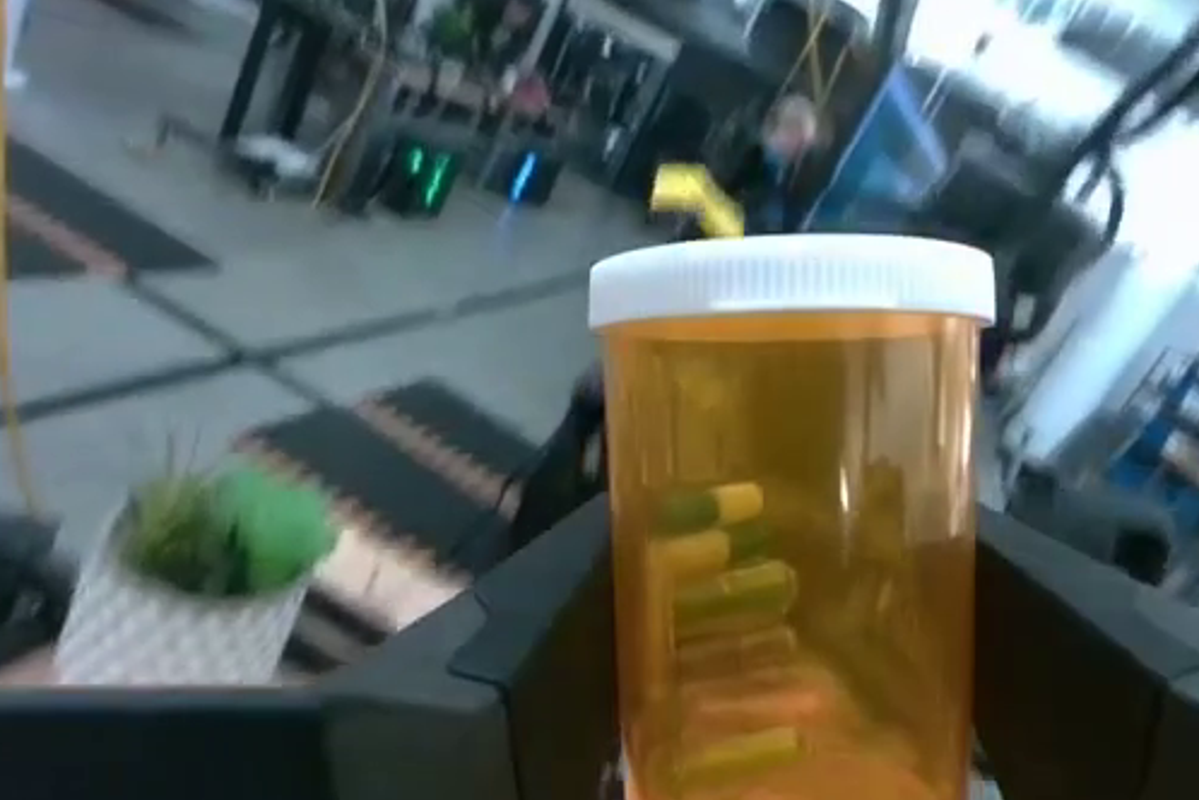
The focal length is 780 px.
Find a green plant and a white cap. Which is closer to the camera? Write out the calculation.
Green plant: at (232, 531), depth ≈ 49.0 cm
White cap: at (778, 273), depth ≈ 7.6 cm
Compare the depths: 7.6 < 49.0
Answer: white cap
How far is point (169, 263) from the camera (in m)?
2.794
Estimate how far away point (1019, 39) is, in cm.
370.6
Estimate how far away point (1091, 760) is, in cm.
6.7
